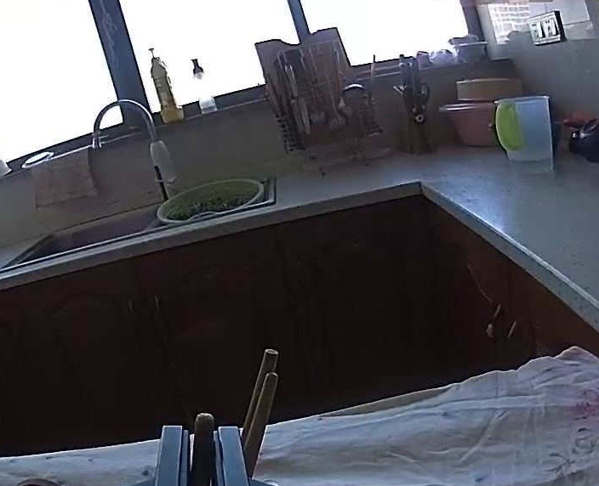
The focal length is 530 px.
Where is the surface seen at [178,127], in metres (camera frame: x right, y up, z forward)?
(-0.381, 0.379, 1.645)

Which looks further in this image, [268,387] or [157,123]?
[157,123]

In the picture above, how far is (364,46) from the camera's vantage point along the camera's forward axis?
70.74 inches

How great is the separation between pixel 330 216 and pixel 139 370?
625 millimetres

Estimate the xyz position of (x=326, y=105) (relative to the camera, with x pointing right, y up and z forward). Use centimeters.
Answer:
(8.6, 39.2, 146.9)

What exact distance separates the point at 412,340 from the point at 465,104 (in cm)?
69.7

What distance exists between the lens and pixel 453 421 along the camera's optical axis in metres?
0.433

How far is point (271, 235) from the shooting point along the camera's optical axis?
3.959 feet

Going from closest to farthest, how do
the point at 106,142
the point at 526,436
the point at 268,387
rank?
1. the point at 268,387
2. the point at 526,436
3. the point at 106,142

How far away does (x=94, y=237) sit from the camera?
1558mm

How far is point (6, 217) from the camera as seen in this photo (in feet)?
5.598

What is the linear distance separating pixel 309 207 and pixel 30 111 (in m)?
1.285

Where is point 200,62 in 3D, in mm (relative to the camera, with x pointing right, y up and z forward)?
(-326, 647, 1763)

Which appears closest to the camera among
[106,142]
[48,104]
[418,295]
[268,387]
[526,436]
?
[268,387]

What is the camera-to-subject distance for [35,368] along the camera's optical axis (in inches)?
49.80

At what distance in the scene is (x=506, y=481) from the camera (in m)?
0.354

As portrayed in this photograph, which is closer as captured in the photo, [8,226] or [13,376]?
[13,376]

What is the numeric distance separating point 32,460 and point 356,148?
127.2 cm

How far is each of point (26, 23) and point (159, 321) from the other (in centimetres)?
135.3

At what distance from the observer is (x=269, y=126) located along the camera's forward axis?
1.655 meters

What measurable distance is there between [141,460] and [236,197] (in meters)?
1.009

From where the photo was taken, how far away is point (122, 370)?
1.275 metres

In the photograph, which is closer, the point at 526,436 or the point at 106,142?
the point at 526,436
